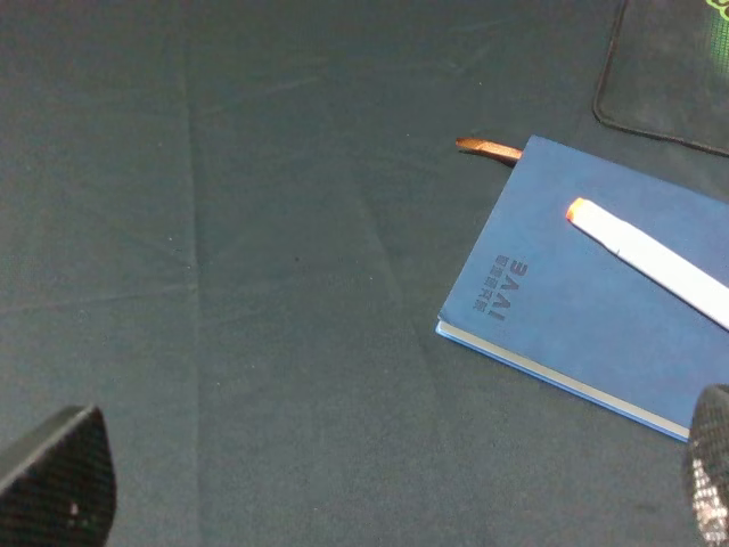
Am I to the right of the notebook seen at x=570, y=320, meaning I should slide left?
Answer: nope
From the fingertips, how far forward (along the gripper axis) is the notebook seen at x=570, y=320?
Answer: 234 millimeters or so.
